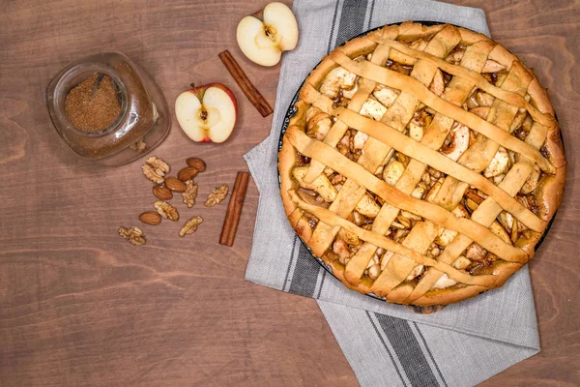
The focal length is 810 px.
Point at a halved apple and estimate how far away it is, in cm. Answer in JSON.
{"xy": [207, 112], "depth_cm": 90.1}
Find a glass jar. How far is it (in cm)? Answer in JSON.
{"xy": [129, 122], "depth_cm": 88.7}
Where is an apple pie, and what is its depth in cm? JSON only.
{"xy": [421, 163], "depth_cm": 80.7}
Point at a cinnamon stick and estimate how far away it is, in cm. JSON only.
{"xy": [234, 210], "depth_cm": 92.0}
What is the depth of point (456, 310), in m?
0.889
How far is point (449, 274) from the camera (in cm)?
81.8
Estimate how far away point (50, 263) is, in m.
0.954
